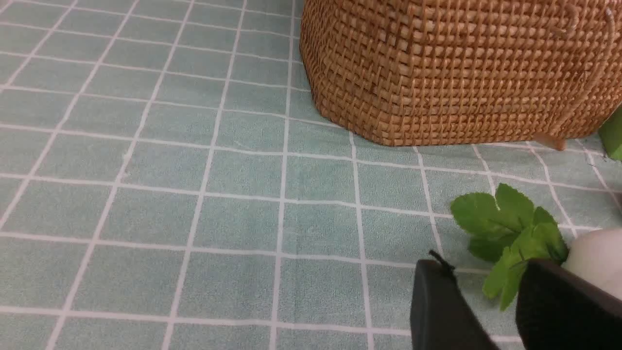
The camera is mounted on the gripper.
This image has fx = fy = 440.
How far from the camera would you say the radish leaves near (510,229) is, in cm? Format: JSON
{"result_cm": 27.8}
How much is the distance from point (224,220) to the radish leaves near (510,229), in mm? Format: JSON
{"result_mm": 179}
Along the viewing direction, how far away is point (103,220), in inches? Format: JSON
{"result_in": 9.9}
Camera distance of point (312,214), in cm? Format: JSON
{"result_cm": 27.8}
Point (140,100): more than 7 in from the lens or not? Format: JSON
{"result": true}
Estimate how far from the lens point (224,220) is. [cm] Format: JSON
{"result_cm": 26.4}
